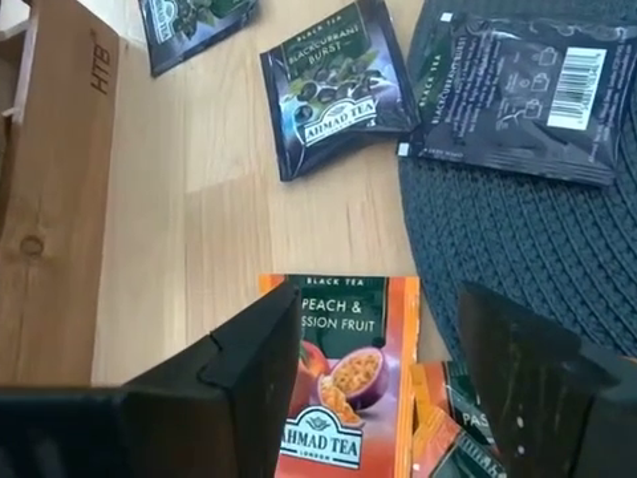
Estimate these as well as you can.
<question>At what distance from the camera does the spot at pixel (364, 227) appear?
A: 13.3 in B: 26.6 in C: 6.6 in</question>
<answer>C</answer>
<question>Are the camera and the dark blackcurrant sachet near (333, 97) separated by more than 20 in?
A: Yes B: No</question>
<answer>B</answer>
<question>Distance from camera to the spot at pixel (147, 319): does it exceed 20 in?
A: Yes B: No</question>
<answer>B</answer>
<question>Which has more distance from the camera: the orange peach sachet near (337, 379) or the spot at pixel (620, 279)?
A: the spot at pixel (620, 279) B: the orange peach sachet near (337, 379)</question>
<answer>B</answer>
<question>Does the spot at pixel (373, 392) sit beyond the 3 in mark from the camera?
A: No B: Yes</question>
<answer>B</answer>
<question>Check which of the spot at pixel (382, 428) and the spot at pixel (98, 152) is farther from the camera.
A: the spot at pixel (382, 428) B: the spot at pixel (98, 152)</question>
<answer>B</answer>
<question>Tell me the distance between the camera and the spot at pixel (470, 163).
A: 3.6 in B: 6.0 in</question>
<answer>B</answer>
